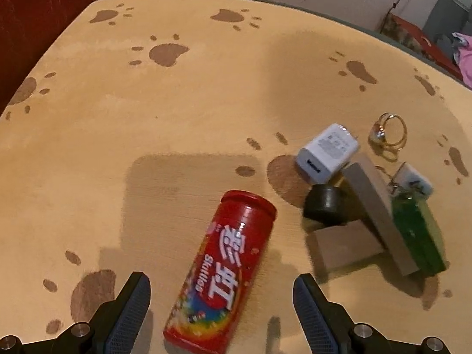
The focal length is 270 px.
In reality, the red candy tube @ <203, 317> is 3.2 centimetres wide.
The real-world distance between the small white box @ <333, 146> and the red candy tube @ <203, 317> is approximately 14.3 centimetres.
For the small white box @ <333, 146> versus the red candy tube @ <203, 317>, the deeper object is the small white box.
